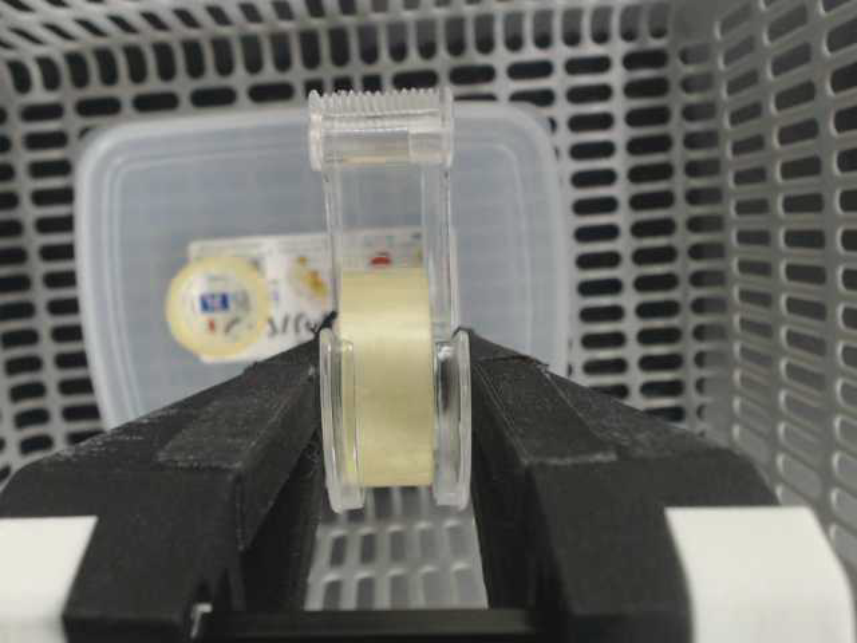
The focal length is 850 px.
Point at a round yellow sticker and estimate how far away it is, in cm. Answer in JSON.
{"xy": [218, 302], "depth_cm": 37.0}
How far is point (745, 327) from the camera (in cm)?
43.1
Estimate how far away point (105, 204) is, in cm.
36.0
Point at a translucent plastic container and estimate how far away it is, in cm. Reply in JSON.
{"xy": [162, 184], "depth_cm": 36.3}
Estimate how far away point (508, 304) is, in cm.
37.6
